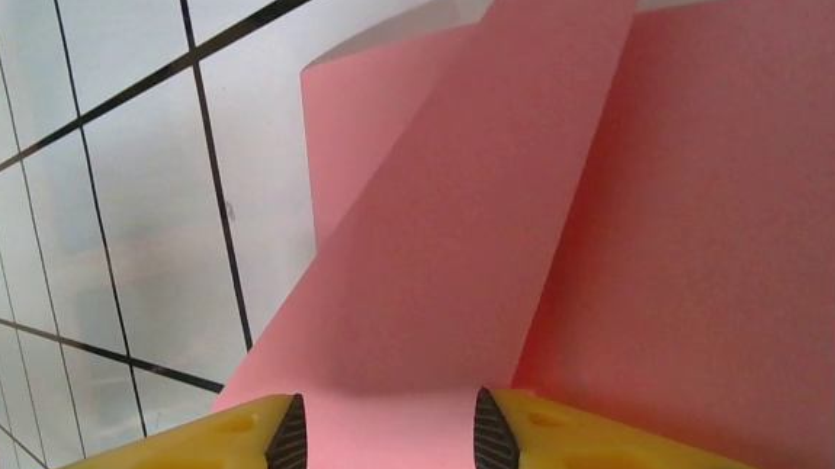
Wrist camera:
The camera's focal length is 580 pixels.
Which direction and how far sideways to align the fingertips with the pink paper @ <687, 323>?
4.1 cm to the right

